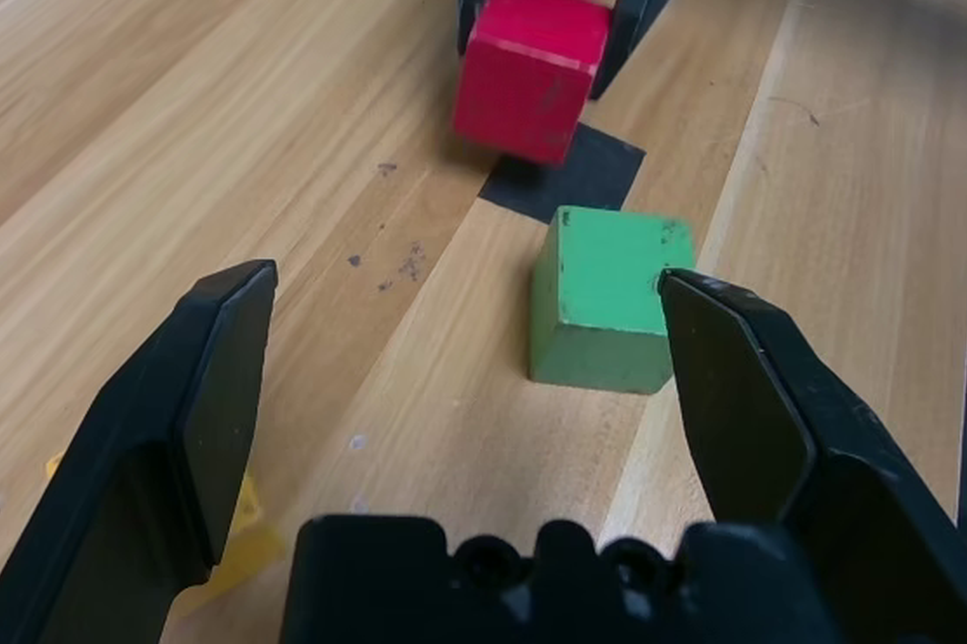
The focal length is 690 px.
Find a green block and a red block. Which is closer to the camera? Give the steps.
Green block: pixel (595, 333), depth ~ 18.2 cm
Red block: pixel (538, 37), depth ~ 20.7 cm
Compare the depths: 18.2 < 20.7
Closer: green block
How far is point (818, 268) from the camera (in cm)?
24.0
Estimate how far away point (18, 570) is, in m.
0.062
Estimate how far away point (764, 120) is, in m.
0.279
